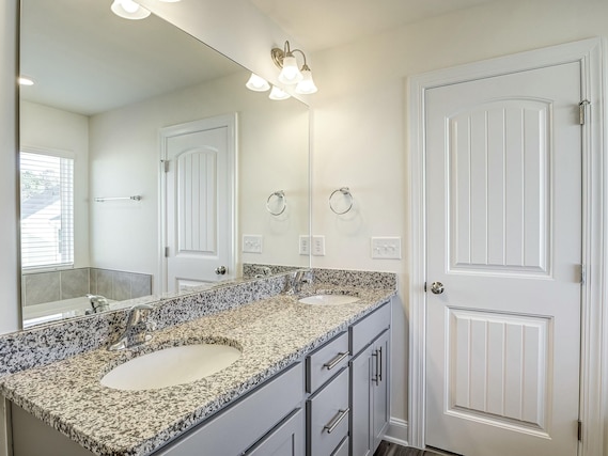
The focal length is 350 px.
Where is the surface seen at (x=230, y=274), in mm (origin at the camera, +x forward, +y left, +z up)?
(1759, 369, -235)

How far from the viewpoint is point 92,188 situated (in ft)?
3.77

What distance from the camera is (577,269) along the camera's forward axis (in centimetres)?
161

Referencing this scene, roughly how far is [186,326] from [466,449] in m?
1.62

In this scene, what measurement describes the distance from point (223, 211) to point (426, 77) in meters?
1.31

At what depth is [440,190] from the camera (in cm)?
190

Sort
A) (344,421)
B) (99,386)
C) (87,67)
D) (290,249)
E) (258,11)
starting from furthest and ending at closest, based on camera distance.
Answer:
(290,249) > (258,11) > (344,421) > (87,67) > (99,386)

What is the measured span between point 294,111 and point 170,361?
1.60 meters

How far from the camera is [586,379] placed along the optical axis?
1601 millimetres

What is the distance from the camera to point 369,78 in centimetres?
209

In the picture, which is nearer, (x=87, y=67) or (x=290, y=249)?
(x=87, y=67)

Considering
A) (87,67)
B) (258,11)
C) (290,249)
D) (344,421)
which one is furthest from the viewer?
(290,249)

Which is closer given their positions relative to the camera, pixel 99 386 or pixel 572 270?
pixel 99 386

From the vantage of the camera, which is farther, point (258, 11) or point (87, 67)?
point (258, 11)

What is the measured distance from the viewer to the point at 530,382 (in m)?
1.71

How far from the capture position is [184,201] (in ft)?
4.96

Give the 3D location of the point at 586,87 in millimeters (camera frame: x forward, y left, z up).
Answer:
(1588, -1275, 638)

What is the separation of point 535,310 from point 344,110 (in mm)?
1499

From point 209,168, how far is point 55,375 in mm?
1011

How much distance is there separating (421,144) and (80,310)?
174 centimetres

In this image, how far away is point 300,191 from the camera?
2.23 metres

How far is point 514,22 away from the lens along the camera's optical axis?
1.74 m

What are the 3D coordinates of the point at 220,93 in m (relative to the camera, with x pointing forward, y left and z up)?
(1.68, 0.40, 0.64)
